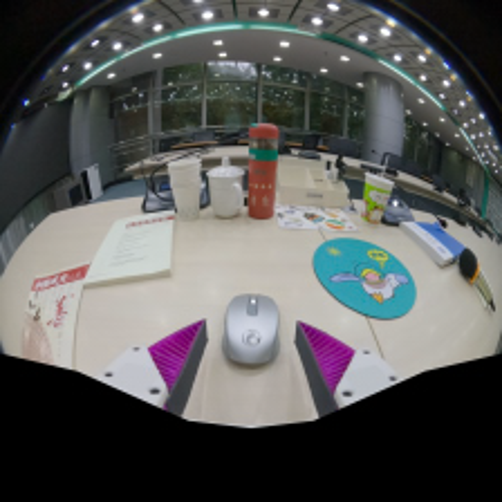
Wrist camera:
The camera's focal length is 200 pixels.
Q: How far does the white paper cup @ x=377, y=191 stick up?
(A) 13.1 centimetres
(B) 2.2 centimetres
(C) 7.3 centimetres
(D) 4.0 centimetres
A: (A)
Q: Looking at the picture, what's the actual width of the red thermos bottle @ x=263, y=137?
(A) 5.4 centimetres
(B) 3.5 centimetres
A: (A)
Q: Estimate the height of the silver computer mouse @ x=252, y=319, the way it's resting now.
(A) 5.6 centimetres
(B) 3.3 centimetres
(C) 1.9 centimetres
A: (B)
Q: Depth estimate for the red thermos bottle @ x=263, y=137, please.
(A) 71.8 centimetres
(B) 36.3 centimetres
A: (B)
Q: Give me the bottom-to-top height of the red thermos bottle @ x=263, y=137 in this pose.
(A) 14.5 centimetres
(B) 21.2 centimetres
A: (B)
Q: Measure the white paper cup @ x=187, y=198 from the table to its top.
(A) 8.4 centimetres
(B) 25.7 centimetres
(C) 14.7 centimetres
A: (A)
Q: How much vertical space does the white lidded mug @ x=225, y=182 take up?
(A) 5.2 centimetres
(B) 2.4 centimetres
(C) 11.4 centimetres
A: (C)
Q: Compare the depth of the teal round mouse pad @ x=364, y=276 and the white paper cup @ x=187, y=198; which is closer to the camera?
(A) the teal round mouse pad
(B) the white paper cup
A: (A)
